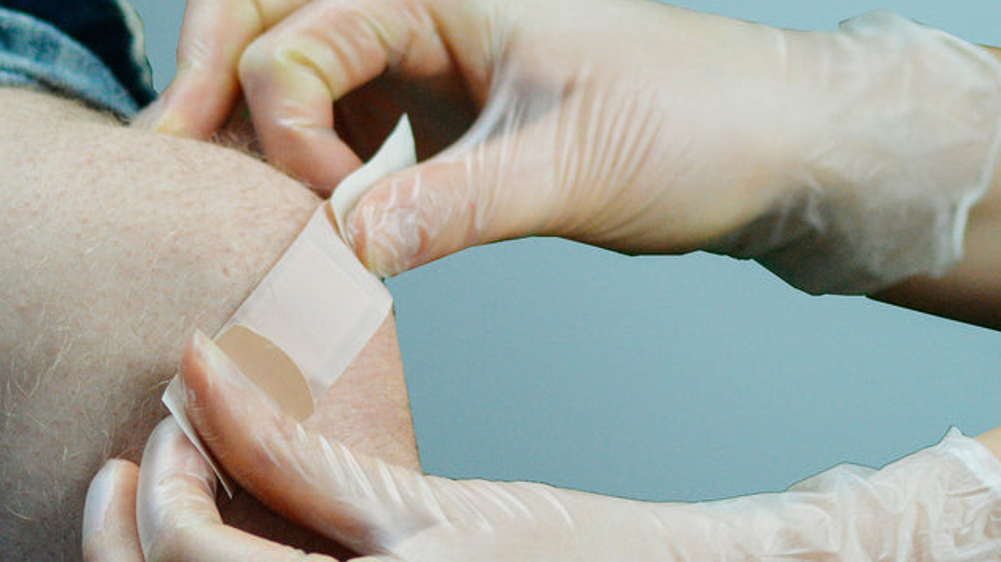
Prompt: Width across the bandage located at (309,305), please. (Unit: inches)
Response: Roughly 1.0in.

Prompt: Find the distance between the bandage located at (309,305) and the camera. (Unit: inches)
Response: Roughly 14.4in.

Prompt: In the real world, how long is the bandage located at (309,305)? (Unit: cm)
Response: Roughly 8.3cm.

